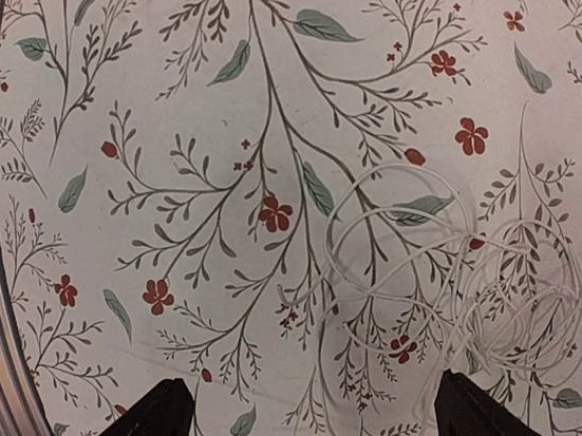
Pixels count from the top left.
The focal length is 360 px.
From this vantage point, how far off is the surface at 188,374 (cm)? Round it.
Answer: That's 17 cm.
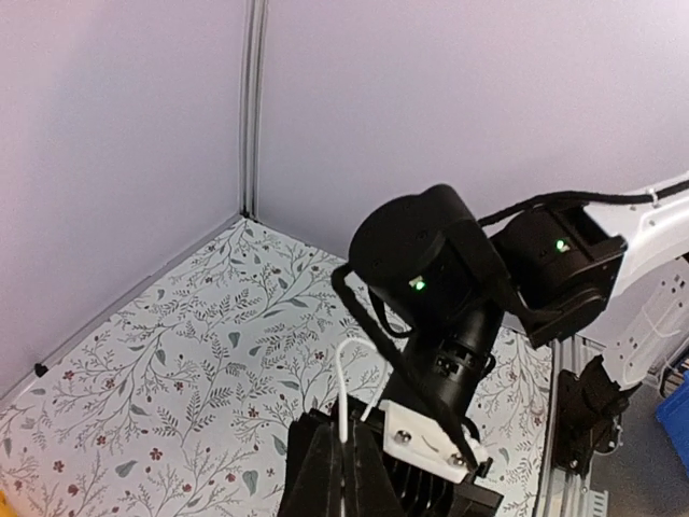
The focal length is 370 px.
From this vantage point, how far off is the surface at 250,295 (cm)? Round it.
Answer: That's 62 cm.
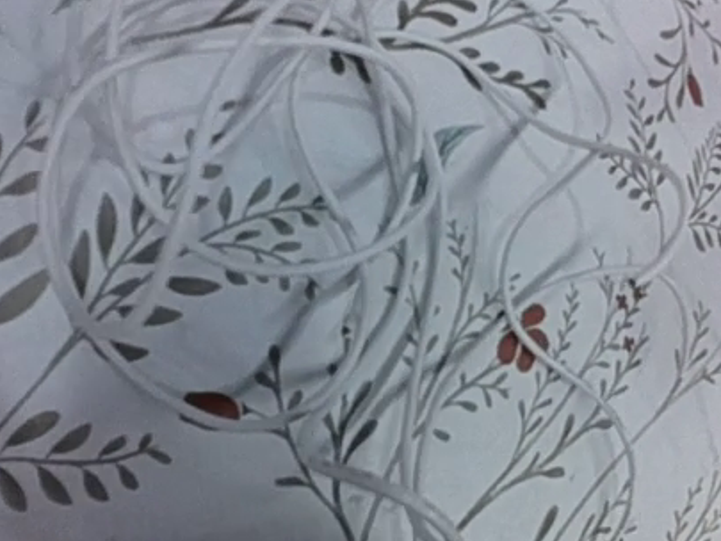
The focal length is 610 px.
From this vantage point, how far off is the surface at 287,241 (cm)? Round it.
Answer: That's 10 cm.
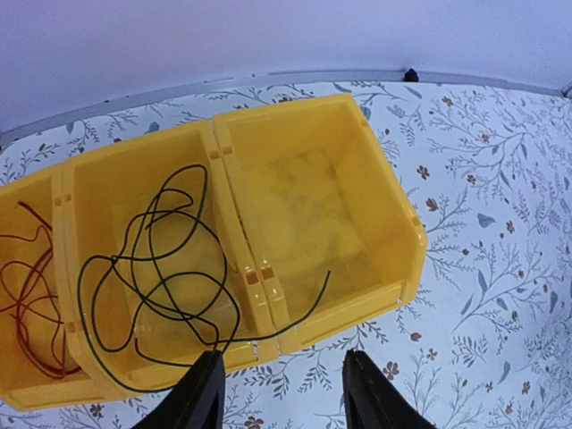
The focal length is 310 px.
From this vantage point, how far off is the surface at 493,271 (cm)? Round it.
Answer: That's 28 cm.
